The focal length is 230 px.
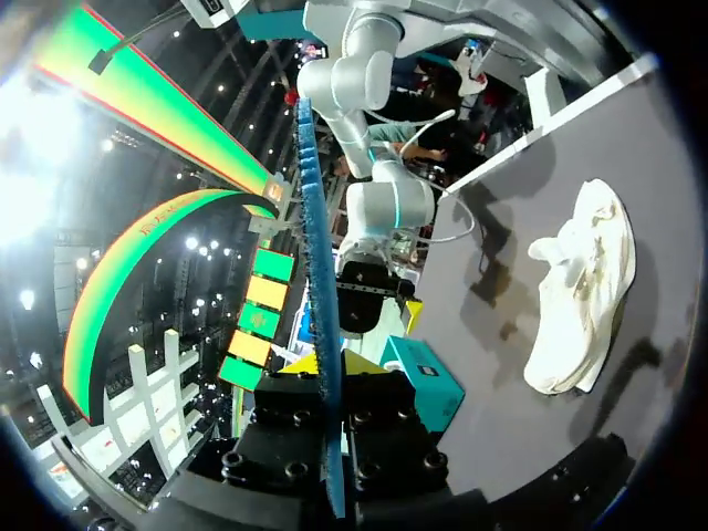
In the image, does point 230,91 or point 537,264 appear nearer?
point 537,264

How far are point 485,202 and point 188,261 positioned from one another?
5778mm

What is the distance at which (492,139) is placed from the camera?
5.601ft

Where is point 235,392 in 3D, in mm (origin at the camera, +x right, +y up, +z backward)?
(-3626, -4154, -6209)

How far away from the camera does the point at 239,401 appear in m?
6.104

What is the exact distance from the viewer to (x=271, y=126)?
568.3 cm

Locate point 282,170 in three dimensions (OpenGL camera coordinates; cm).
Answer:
(-202.3, 298.9, -685.5)

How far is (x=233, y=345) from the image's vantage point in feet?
21.918

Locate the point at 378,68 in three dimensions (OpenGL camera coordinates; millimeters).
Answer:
(62, 374, -325)

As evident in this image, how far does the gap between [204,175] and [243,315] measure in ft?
14.785

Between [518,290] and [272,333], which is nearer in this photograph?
[518,290]

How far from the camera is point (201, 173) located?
4.281m

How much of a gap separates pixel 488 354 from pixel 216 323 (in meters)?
7.264

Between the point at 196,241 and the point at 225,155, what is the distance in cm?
210.9

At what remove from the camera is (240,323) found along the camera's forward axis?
22.721ft

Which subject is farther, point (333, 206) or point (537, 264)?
point (333, 206)

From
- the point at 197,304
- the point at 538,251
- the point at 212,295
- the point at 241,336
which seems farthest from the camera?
the point at 241,336

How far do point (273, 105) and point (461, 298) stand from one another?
705.0 cm

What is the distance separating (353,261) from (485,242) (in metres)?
0.439

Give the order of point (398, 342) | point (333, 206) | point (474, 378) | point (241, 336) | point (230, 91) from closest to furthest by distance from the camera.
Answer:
point (474, 378), point (398, 342), point (333, 206), point (230, 91), point (241, 336)

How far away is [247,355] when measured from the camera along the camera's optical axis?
662.1 cm

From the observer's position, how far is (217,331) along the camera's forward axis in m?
6.209

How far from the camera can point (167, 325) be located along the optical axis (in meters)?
4.277
